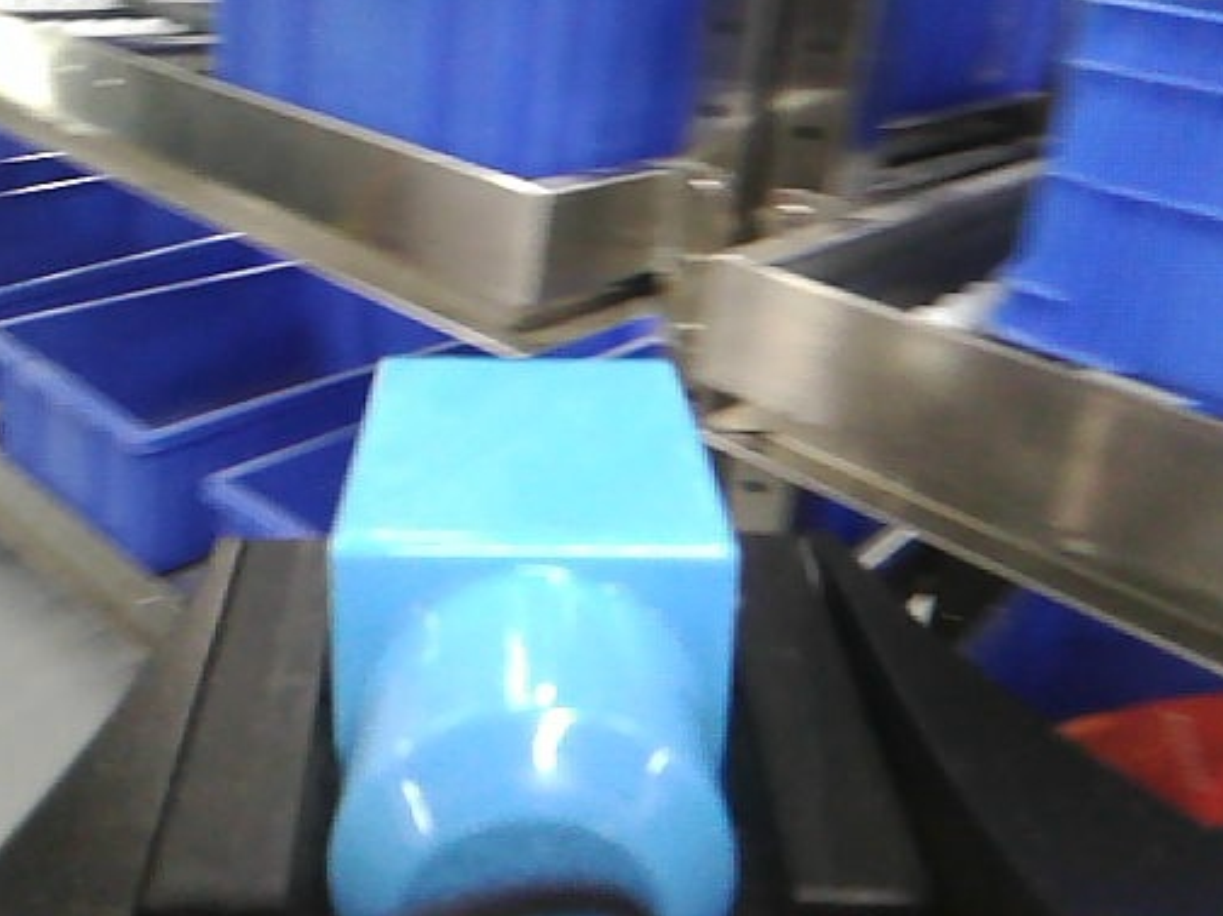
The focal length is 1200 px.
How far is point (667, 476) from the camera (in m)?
0.104
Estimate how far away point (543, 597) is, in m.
0.093
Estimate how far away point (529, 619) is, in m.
0.091
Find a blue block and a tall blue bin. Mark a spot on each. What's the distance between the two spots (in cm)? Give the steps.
Blue block: at (536, 556), depth ≈ 9.4 cm
Tall blue bin: at (15, 258), depth ≈ 185.9 cm
Gap in the image plane ≈ 77.9 cm
Depth gap = 185.9 − 9.4 = 176.5 cm
Straight-line distance = √(gap in the image plane² + depth gap²) = √(77.9² + 176.5²) = 192.9 cm
